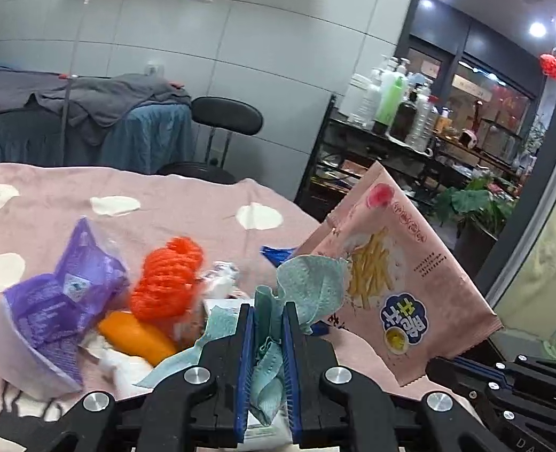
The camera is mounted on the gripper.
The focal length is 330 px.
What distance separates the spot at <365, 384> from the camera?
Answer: ~74 millimeters.
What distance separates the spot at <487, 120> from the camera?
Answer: ~3730 millimeters.
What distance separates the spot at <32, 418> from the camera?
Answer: ~141 millimeters.
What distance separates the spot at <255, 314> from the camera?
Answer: ~121 millimeters.
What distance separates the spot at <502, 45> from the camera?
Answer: ~3276 millimeters.
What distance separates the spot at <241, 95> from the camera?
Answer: ~1373 millimeters.
